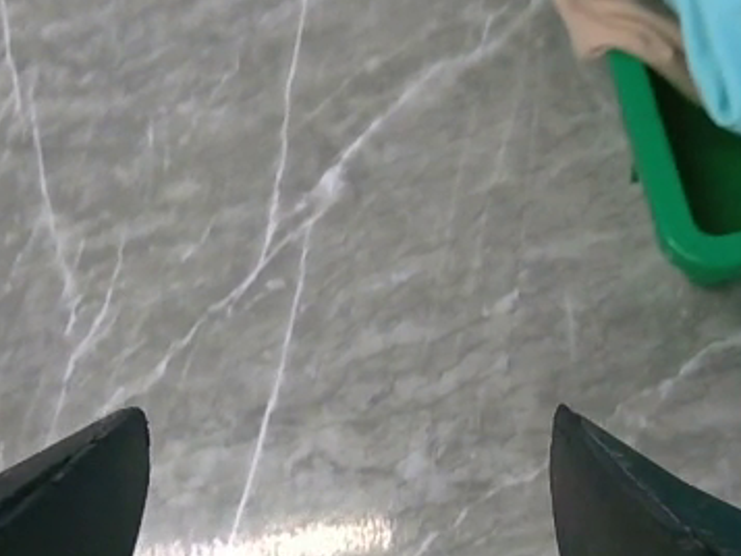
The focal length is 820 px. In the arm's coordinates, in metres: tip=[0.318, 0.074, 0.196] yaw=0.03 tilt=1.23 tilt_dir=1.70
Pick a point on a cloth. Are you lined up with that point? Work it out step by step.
Cloth: at (609, 5)
Spot straight below the gripper: (492, 533)
Gap right in the picture ≈ 0.060 m
Gap up in the picture ≈ 0.178 m
Picture right, in the arm's axes = (cos(yaw), sin(yaw)) = (cos(0.03), sin(0.03)) = (1.000, 0.030)
Picture up, in the arm's axes = (-sin(yaw), cos(yaw)) = (-0.030, 1.000)
Move = gap right × picture right + gap up × picture up = 0.060 × (1.000, 0.030) + 0.178 × (-0.030, 1.000) = (0.055, 0.180) m
Target = tip + move = (0.318, 0.074) + (0.055, 0.180) = (0.373, 0.254) m
Distance to move = √(0.055² + 0.180²) = 0.188 m
Lined up (within 0.02 m)? 0.188 ≥ 0.02, so no
